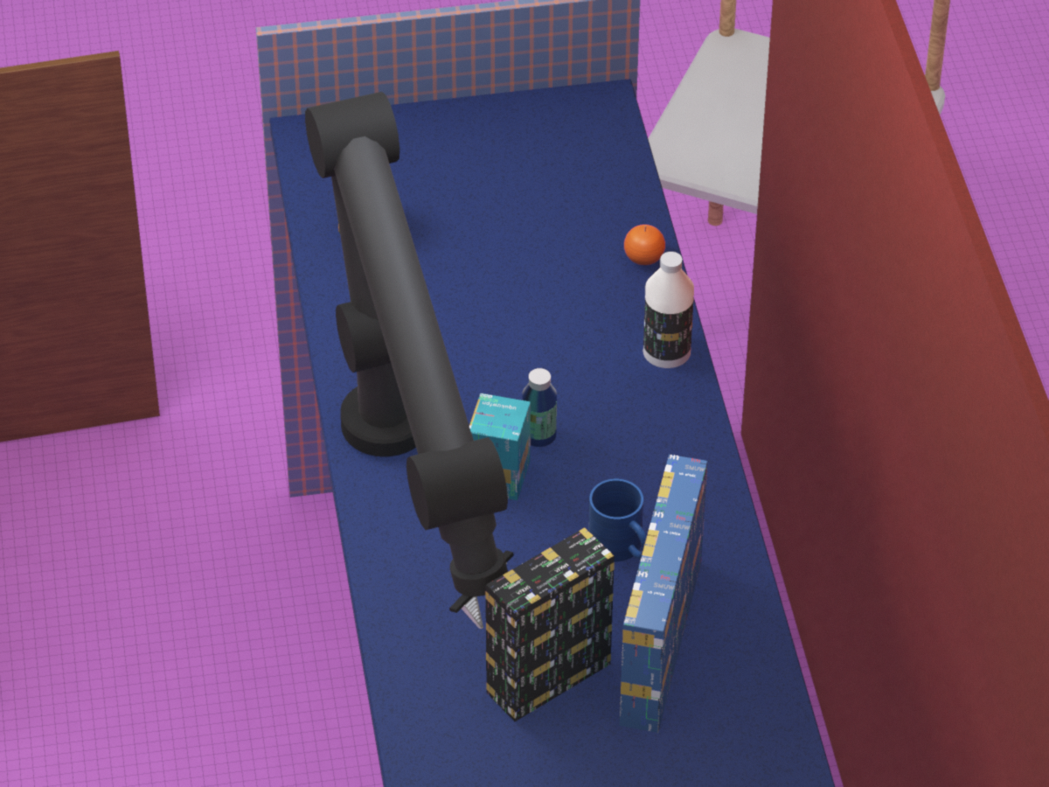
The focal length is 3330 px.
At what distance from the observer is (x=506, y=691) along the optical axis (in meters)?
4.29

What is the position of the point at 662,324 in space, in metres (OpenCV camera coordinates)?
(0.194, -0.097, 4.695)

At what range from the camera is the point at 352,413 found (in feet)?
15.24

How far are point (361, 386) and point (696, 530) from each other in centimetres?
53.9

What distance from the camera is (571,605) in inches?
166.49

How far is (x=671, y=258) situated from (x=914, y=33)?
211.0 centimetres

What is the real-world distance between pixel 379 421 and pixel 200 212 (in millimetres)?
1723

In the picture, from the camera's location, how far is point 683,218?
20.478 ft

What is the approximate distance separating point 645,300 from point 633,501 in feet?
1.11

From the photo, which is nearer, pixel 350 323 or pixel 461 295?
pixel 350 323

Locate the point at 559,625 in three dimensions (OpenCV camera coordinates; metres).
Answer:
(0.044, 0.295, 4.239)

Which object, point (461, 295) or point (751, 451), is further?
point (751, 451)

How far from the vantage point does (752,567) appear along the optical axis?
4497 millimetres

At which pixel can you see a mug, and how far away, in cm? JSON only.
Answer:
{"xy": [618, 518], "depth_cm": 444.2}

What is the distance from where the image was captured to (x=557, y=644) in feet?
13.99

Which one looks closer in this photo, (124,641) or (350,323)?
(350,323)

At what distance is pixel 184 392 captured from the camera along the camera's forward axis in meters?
5.93

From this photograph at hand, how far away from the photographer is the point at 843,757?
5.30 m

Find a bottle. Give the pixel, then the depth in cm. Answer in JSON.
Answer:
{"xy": [668, 314], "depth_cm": 467.8}
